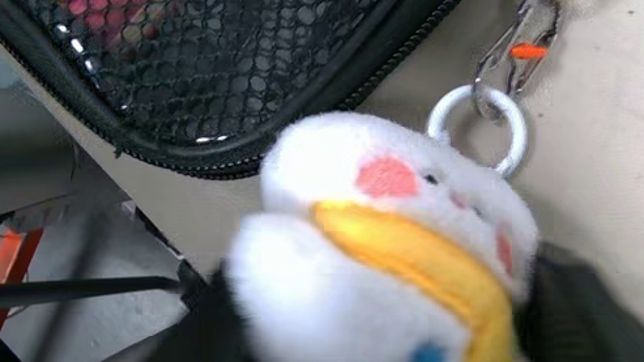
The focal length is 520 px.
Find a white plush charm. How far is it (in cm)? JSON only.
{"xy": [380, 268], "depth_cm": 6.8}
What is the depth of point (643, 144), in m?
0.115
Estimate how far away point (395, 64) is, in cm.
10.2
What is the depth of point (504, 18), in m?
0.119
